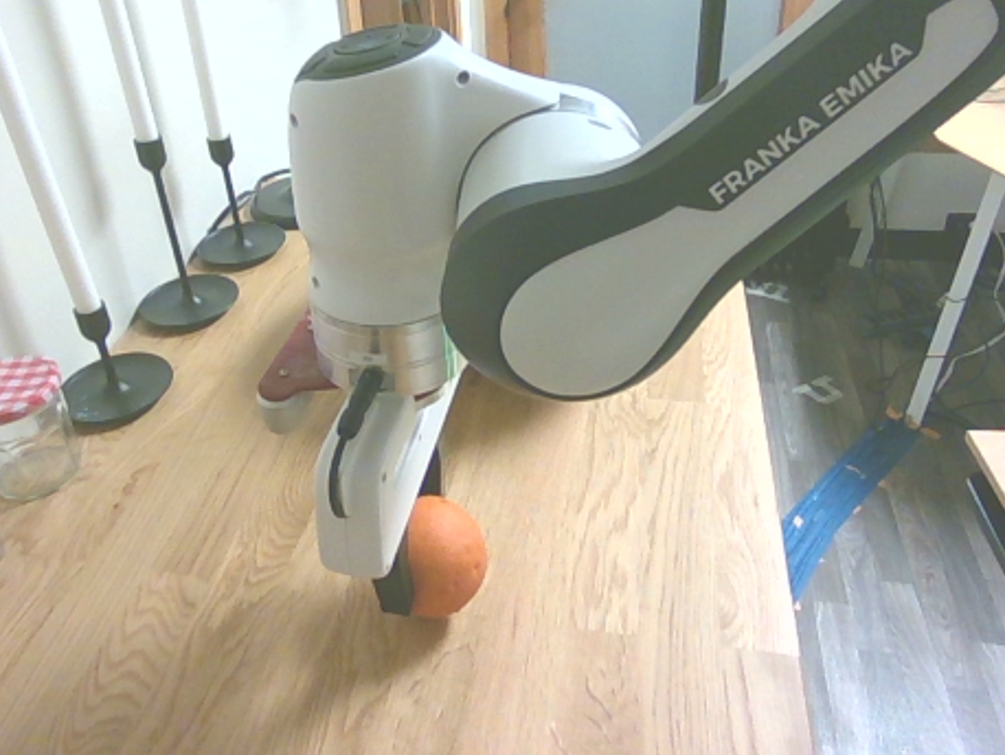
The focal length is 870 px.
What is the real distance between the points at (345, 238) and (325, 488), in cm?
12.2
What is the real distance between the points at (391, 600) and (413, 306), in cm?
21.8
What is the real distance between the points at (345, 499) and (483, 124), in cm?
18.8
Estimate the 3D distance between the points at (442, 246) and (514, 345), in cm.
10.2
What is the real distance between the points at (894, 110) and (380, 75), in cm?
19.9
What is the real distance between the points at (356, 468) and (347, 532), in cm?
3.5
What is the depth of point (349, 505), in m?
0.417
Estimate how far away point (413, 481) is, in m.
0.478
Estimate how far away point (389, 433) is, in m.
0.430
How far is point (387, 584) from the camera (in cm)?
52.3
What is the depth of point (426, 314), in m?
0.428
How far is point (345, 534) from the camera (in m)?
0.424
